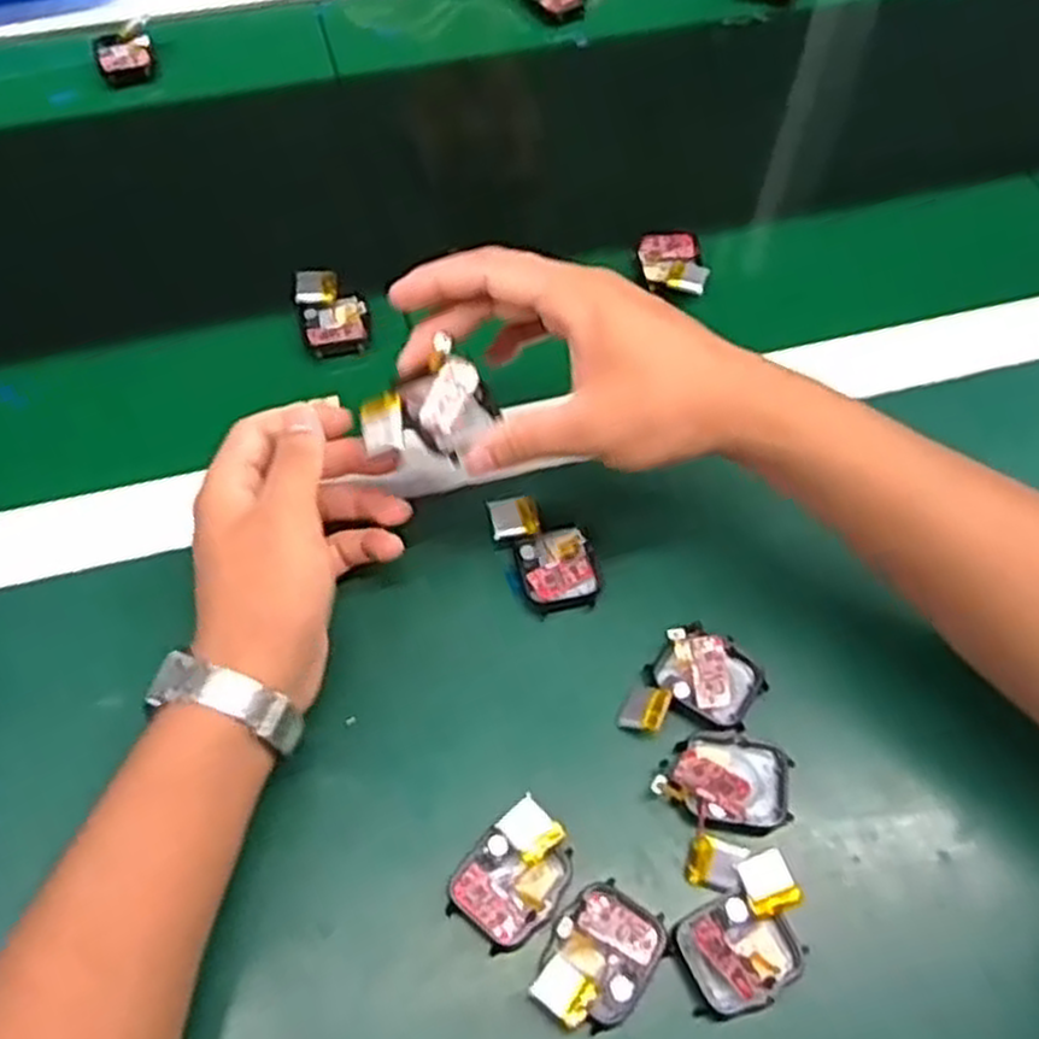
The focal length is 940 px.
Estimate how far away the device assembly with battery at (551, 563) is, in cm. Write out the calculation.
Endpoints: (521, 496), (577, 607)
Physical size ≈ 5.9 cm
Size in pixels = sqrt((577 - 521)^2 + (607 - 496)^2) = 124 px
Depth = focal length * physical size / size in pixels = 940 * 5.9 / 124 = 44.7 cm
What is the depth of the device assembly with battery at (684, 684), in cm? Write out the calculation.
Endpoints: (630, 691), (765, 691)
Physical size ≈ 5.9 cm
Size in pixels = 765 - 630 = 135 px
Depth = focal length * physical size / size in pixels = 940 * 5.9 / 135 = 41.1 cm
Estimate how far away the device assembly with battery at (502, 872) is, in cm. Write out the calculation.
Endpoints: (467, 920), (562, 825)
Physical size ≈ 5.3 cm
Size in pixels = sqrt((562 - 467)^2 + (920 - 825)^2) = 134 px
Depth = focal length * physical size / size in pixels = 940 * 5.3 / 134 = 37.2 cm
